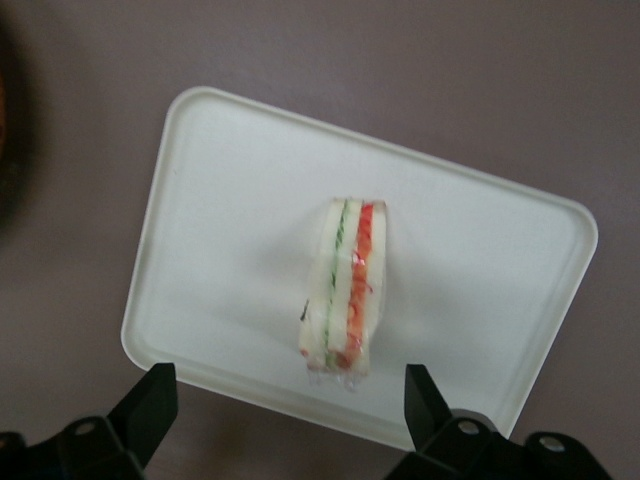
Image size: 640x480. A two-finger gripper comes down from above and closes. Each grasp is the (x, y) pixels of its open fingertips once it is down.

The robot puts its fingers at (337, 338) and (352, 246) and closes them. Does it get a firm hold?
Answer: No

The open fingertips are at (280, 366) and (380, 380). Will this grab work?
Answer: No

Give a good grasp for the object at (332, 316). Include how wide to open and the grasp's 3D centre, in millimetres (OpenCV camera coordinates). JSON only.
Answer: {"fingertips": [[297, 284], [392, 302]], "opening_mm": 81, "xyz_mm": [19, 41, 326]}

